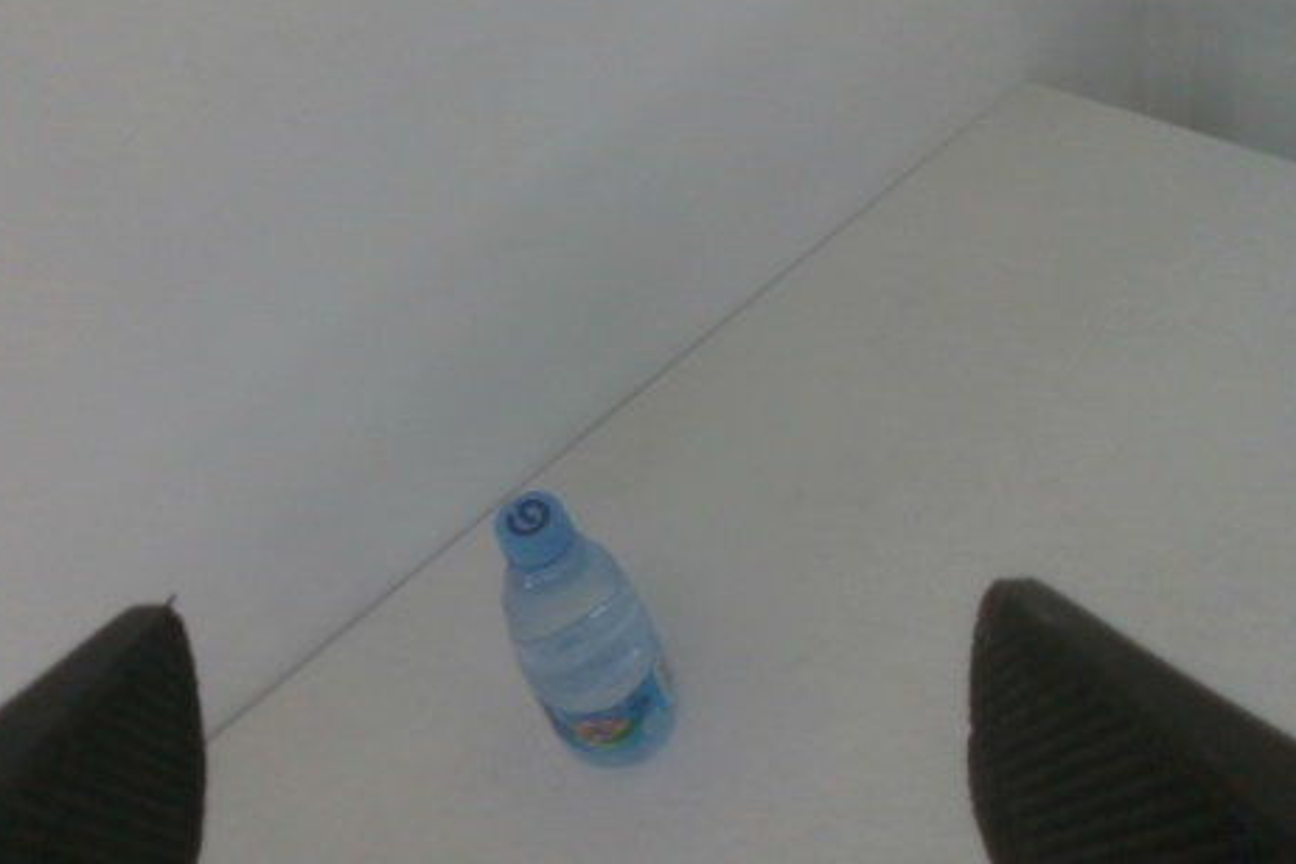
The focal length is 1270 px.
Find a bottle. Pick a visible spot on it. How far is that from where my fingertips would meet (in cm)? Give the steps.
Where the fingertips would meet: at (597, 672), depth ~ 11.9 cm
Bottle: at (579, 621), depth ~ 54.5 cm
Ahead = object depth - fingertip depth = 54.5 - 11.9 = 42.6 cm
Right of the fingertips ~ 0.6 cm
Down from the fingertips ~ 8.1 cm
Total distance = sqrt(ahead**2 + right**2 + down**2) = sqrt(42.6**2 + 0.6**2 + 8.1**2) = 43.4 cm
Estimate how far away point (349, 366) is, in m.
0.653
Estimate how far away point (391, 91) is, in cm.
59.6
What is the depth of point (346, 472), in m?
0.684
